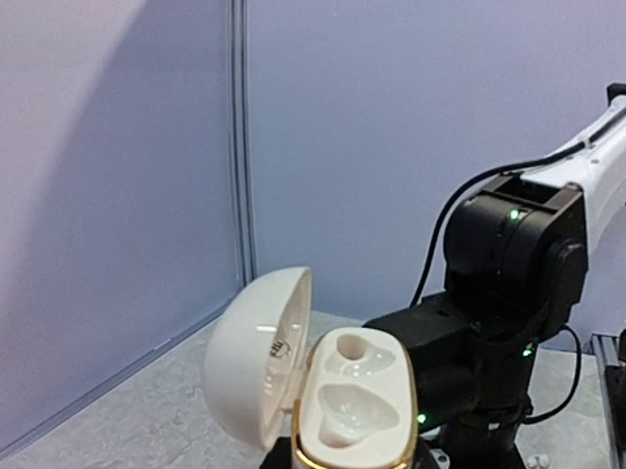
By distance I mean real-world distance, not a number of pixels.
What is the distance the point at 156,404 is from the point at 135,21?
0.590 metres

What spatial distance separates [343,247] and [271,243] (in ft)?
0.566

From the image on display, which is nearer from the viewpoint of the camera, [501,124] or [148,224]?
[501,124]

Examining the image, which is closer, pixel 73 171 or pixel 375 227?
pixel 73 171

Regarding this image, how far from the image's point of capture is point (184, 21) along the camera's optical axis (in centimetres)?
72.7

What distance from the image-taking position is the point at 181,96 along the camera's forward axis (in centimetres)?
75.7

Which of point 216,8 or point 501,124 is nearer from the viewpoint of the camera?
point 501,124

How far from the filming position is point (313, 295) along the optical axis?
955 millimetres

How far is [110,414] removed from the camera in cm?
56.0

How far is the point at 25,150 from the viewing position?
49.9 centimetres

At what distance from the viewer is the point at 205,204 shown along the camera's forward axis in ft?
2.845

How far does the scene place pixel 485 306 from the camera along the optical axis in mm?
242

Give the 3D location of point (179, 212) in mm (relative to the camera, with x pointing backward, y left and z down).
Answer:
(-798, 246, -40)

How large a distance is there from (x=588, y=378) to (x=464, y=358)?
524 mm

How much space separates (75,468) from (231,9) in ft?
2.808

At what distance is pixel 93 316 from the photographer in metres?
0.633

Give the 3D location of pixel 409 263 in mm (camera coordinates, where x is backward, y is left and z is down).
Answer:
(-829, -183, 55)
